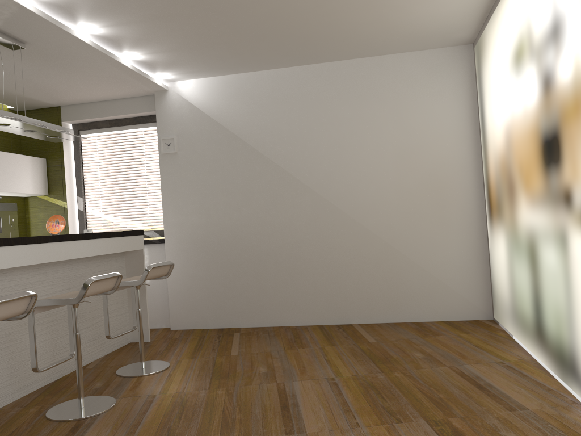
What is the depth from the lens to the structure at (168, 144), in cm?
559.5
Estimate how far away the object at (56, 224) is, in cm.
454.3
